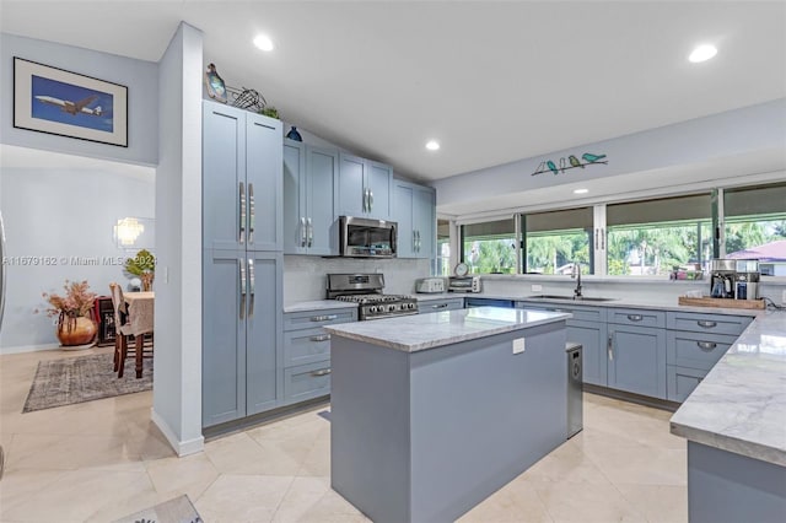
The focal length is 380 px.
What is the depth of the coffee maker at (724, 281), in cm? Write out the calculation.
Edges: (724, 258), (722, 297)
Real span ≈ 33.1 cm
Span in pixels = √((724 − 722)² + (297 − 258)²) = 39 px
Depth = focal length × real span / span in pixels = 380 × 33.1 / 39 = 322.5 cm
